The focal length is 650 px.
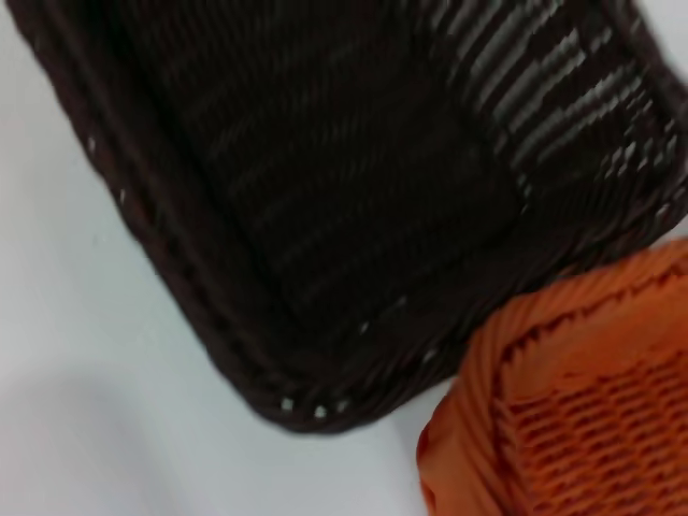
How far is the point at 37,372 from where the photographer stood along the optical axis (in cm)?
28.3

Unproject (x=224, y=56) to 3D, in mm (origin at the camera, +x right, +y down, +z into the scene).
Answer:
(-63, -100, 323)

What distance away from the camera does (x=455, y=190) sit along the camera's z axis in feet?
1.06

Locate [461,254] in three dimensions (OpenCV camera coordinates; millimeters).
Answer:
(54, -3, 317)

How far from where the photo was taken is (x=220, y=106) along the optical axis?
1.040 feet

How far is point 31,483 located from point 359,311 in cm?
15.6

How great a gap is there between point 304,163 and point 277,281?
6.0 cm

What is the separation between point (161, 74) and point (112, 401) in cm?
15.4

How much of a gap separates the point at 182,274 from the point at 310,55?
161mm

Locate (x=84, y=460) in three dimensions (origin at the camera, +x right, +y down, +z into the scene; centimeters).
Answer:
(-11.3, 8.5, 27.7)

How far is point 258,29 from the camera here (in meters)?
0.33

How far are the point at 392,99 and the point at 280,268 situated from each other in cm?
10.5

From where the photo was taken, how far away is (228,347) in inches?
8.66

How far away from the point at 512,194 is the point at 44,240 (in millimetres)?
222

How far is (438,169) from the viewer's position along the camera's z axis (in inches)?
12.83

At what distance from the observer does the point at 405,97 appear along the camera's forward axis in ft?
1.09

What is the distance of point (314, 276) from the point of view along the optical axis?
30.4 cm

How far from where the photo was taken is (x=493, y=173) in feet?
1.08
